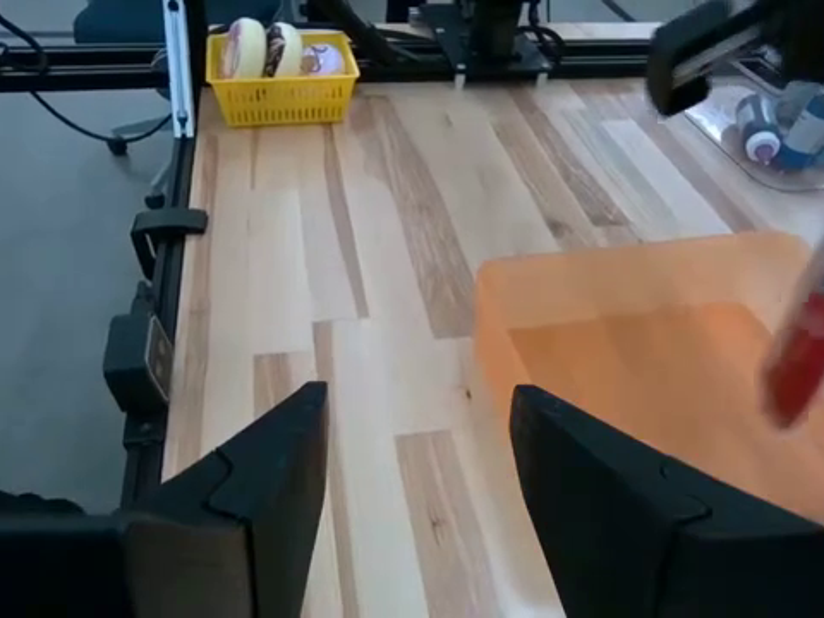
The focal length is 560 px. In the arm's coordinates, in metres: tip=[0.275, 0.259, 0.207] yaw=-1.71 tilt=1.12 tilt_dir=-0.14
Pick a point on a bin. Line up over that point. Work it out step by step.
Bin: at (663, 371)
Spot straight below the gripper: below the image
Offset right in the image ≈ 0.207 m
Offset up in the image ≈ 0.186 m
Image right, in the arm's axes = (cos(yaw), sin(yaw)) = (cos(-1.71), sin(-1.71)) = (-0.139, -0.990)
Image up, in the arm's axes = (-sin(yaw), cos(yaw)) = (0.990, -0.139)
Move = offset right × image right + offset up × image up = 0.207 × (-0.139, -0.990) + 0.186 × (0.990, -0.139) = (0.155, -0.231) m
New position = tip + move = (0.275, 0.259) + (0.155, -0.231) = (0.430, 0.028) m
Distance to move = √(0.155² + (-0.231)²) = 0.278 m
Lined up before moving (within 0.02 m)? 0.278 ≥ 0.02, so no
